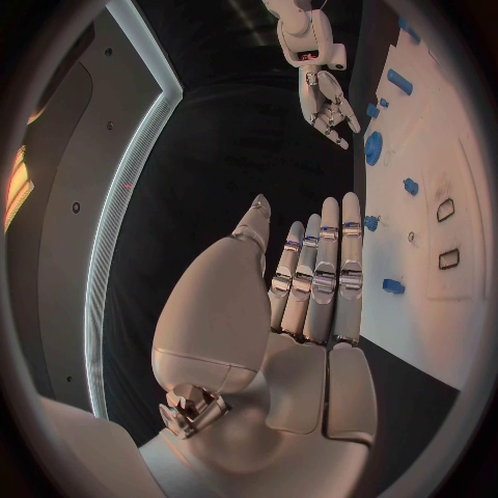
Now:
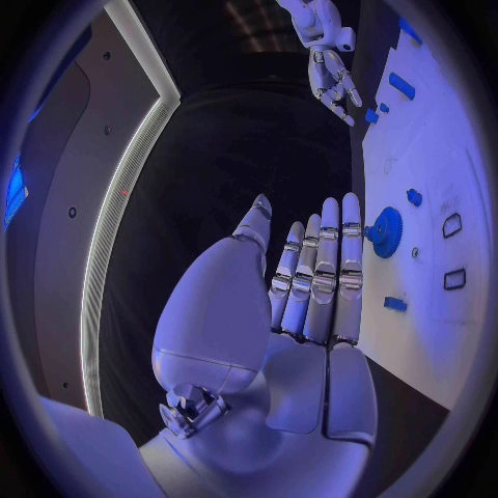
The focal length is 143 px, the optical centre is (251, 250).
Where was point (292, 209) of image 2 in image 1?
[294, 202]
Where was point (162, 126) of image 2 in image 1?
[164, 121]
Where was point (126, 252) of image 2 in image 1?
[129, 247]
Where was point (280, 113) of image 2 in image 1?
[282, 109]
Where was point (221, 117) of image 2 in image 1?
[224, 113]
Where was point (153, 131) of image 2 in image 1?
[155, 127]
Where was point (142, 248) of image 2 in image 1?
[146, 242]
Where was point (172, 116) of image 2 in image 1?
[175, 111]
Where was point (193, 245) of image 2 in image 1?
[196, 238]
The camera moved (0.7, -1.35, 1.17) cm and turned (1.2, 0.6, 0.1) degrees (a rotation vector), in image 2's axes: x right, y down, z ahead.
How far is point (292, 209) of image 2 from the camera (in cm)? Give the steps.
Match in image 1: (294, 202)
Lens distortion: too large to triangulate
Estimated depth: about 68.6 cm
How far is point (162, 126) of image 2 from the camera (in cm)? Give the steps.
Match in image 1: (164, 121)
Lens distortion: too large to triangulate
Estimated depth: about 101.7 cm
